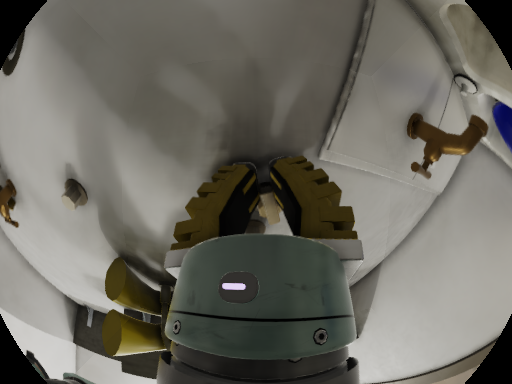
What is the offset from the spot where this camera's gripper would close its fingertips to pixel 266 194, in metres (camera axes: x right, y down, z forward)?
(0.001, 0.006, 0.000)

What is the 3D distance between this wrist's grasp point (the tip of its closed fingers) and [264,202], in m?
0.012

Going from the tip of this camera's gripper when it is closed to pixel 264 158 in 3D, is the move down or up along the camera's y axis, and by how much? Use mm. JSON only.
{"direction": "up", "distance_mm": 22}

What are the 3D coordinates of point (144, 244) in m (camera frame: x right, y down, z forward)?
(-0.132, 0.062, 0.165)

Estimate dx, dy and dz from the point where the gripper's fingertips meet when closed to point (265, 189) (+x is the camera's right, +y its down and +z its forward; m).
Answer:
(0.001, 0.002, 0.001)

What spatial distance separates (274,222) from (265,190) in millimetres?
34

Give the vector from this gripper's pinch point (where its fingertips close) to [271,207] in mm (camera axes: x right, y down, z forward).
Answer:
(5, 15, 8)

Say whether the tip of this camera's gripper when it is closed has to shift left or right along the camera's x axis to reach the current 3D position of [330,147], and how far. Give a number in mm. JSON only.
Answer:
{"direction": "right", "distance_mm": 54}

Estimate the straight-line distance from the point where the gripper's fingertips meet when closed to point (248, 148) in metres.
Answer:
0.030

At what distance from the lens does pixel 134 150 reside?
0.335ft

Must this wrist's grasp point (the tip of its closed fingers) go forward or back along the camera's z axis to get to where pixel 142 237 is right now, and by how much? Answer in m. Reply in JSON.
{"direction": "forward", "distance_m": 0.040}

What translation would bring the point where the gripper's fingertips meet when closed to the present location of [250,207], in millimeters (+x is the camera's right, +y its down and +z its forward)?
(-10, 14, -3)

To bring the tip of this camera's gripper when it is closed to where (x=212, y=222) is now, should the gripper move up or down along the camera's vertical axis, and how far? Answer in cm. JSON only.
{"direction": "down", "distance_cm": 1.8}

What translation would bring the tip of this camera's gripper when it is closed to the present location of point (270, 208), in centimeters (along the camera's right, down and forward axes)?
(0.5, 1.6, 0.9)

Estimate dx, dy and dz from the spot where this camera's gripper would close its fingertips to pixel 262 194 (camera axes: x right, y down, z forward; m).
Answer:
(-0.002, 0.006, -0.001)

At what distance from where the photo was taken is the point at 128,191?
121 mm

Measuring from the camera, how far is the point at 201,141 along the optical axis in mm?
111

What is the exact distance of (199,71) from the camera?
0.269ft
